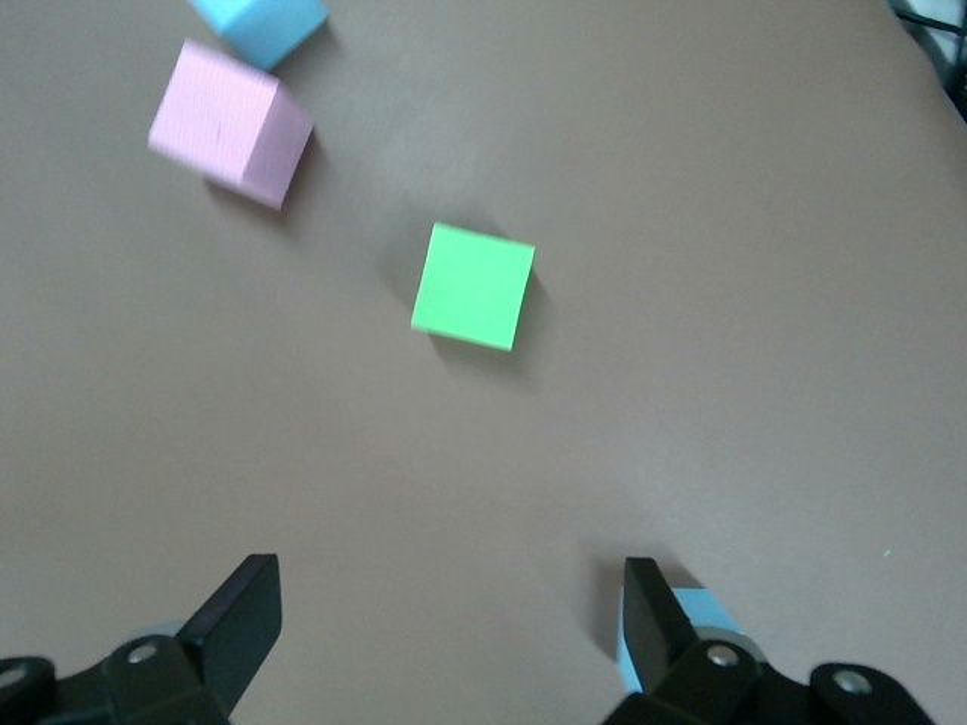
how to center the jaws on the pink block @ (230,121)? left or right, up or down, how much 13.9 cm to the left, 19.0 cm up.
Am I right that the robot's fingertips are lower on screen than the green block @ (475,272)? Yes.
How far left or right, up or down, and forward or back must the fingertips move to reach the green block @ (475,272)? 0.2 cm to the right, 10.2 cm up, 18.3 cm forward.
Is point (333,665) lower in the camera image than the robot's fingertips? Yes.
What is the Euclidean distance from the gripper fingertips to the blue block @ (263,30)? 35.9 cm.
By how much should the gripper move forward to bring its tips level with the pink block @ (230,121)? 18.9 cm.
